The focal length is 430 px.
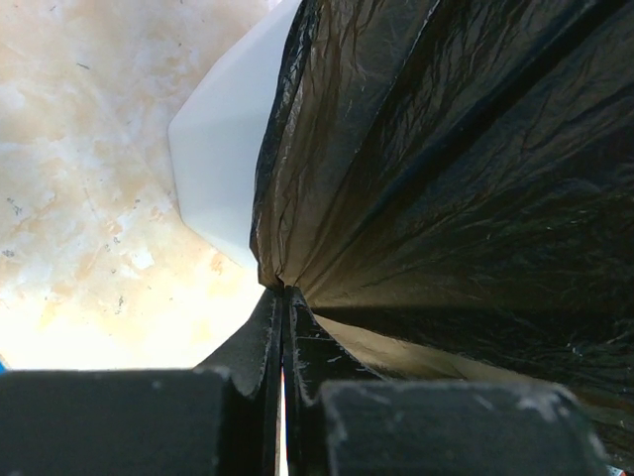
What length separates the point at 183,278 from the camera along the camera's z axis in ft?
0.949

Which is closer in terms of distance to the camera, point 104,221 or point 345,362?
point 345,362

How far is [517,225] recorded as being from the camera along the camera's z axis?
88mm

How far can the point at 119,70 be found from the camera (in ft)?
0.836

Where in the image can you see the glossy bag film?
[490, 170]

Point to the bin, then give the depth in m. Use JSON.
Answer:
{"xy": [221, 164], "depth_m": 0.236}

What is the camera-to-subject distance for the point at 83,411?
3.0 cm

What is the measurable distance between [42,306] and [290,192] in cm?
19.1

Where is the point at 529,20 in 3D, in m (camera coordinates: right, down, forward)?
(0.038, -0.039, 0.080)

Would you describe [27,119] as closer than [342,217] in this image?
No

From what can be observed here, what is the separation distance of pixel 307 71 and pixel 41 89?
7.66 inches

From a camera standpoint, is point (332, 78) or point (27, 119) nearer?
point (332, 78)

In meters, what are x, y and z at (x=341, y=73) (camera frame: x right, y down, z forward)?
(0.006, -0.041, 0.108)

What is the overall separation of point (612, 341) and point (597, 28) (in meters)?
0.056

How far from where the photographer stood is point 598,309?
3.30 inches

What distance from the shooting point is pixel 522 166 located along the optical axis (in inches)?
3.40

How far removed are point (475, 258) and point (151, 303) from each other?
0.232 metres

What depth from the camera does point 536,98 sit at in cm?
8.4

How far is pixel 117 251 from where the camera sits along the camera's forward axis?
258mm
